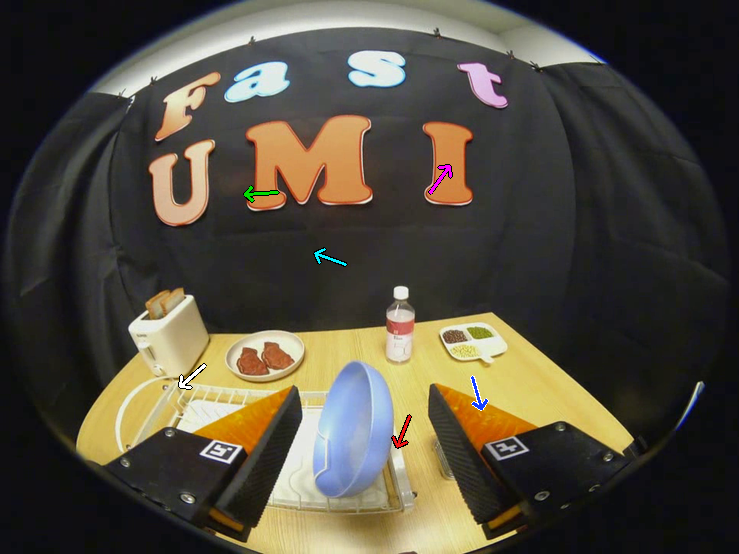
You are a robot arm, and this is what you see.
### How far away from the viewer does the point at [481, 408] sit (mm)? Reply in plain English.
The image puts the point at [481, 408] at a depth of 99 millimetres.

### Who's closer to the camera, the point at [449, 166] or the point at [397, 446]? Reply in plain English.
Measured from the camera, the closer of the point at [449, 166] and the point at [397, 446] is the point at [397, 446].

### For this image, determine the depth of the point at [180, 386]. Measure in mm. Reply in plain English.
The depth of the point at [180, 386] is 312 millimetres.

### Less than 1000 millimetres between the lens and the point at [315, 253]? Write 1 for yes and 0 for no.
1

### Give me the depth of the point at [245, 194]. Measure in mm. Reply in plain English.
The estimated depth of the point at [245, 194] from the camera is 593 millimetres.

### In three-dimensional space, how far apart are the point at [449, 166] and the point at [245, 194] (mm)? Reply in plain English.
Between the point at [449, 166] and the point at [245, 194], the distance is 569 millimetres.

